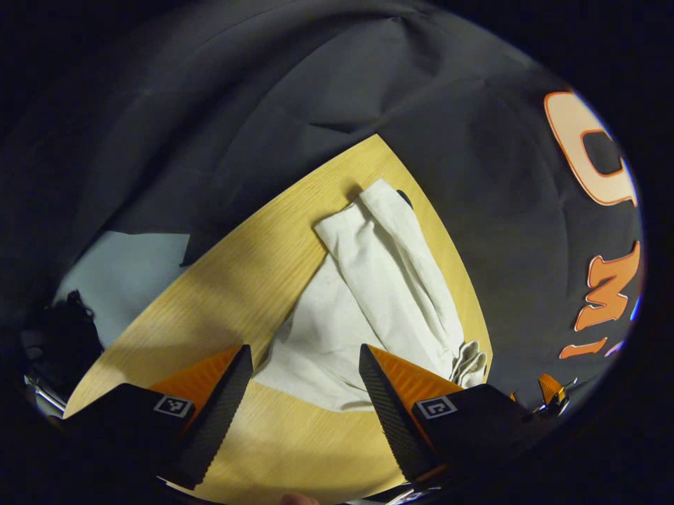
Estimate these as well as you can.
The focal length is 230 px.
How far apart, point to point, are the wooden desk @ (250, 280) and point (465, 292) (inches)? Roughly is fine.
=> About 23in
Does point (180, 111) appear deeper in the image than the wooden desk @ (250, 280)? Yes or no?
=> Yes
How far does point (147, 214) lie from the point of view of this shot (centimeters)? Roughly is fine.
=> About 48cm
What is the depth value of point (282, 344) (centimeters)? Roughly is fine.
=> About 17cm
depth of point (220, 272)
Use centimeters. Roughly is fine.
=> About 16cm
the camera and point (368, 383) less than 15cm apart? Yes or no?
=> Yes
